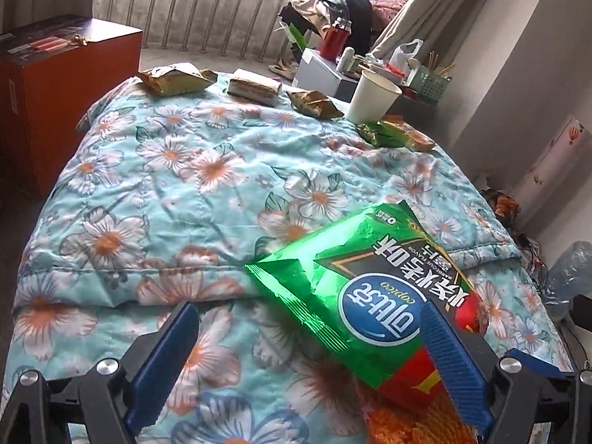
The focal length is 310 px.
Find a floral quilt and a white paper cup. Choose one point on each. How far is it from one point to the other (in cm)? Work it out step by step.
Floral quilt: at (187, 204), depth ~ 23.9 cm
White paper cup: at (374, 98), depth ~ 44.7 cm
Difference in the image plane ~ 26.6 cm
Depth difference = 44.7 - 23.9 = 20.8 cm
Distance = sqrt(difference in the image plane**2 + depth difference**2) = sqrt(26.6**2 + 20.8**2) = 33.8 cm
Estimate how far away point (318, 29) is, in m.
1.43
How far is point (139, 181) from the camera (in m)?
0.24
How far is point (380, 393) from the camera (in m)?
0.17
